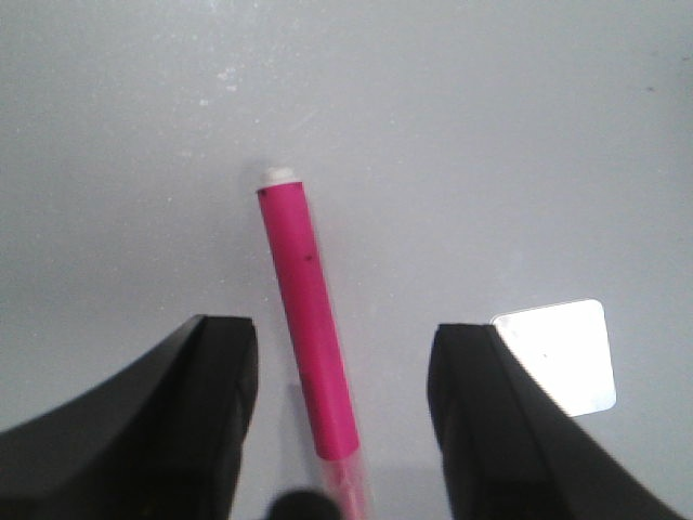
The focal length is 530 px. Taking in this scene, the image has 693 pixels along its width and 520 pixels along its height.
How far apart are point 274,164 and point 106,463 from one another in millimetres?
128

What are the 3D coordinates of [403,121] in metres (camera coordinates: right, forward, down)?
(0.019, 0.185, -0.040)

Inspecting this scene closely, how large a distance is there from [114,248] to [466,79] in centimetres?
13.4

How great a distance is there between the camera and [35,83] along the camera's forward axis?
6.97 inches

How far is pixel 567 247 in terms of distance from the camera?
0.190 meters

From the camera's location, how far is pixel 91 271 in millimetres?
180

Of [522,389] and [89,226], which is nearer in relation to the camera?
[522,389]

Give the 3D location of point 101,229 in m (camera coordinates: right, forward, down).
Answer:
(-0.083, 0.179, -0.002)

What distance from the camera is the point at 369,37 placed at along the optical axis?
7.23 inches

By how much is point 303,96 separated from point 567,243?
10.6cm

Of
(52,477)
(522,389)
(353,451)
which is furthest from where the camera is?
(353,451)

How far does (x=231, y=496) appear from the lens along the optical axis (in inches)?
3.50

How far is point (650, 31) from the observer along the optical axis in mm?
190

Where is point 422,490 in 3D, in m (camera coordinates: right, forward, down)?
(0.027, 0.189, 0.090)

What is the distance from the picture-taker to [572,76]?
18.9cm

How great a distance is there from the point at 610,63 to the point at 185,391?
17.9 cm

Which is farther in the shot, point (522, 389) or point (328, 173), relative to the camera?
point (328, 173)

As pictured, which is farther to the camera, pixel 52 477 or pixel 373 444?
pixel 373 444

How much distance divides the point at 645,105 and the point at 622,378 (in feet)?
0.322

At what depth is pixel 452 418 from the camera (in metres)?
0.092

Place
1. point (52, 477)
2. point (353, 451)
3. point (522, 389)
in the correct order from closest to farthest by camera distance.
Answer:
point (52, 477)
point (522, 389)
point (353, 451)

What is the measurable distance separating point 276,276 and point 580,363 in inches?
4.45

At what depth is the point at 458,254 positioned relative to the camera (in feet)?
0.614
